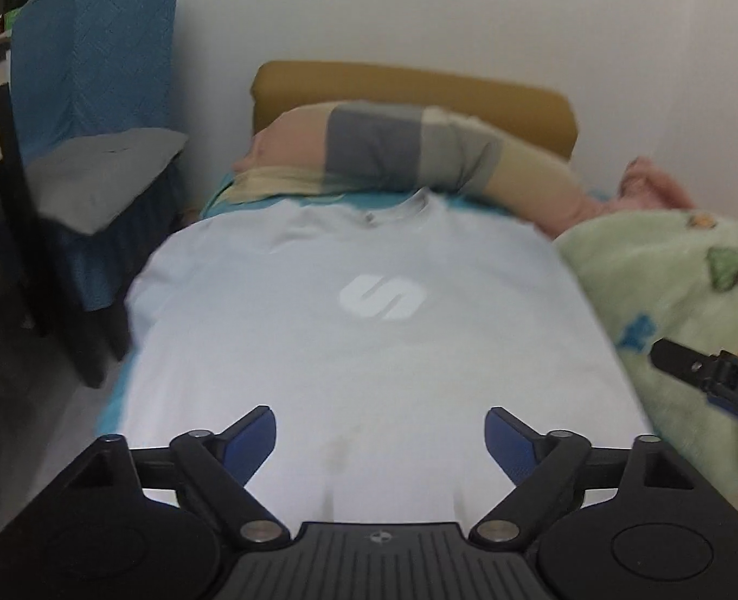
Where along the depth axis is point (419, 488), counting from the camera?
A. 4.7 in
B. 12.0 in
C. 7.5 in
B.
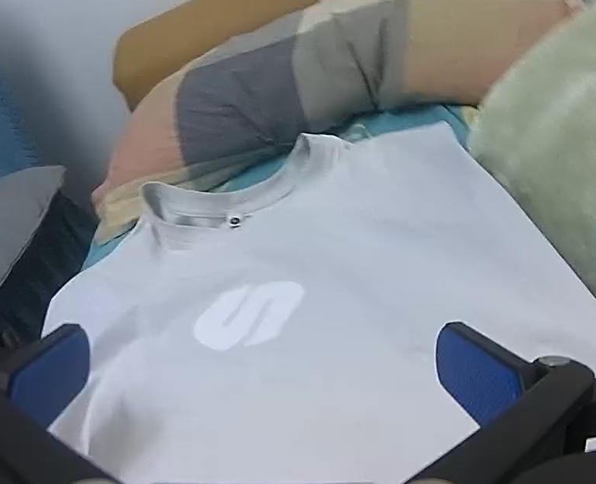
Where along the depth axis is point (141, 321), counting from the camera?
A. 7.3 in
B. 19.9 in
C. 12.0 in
B.
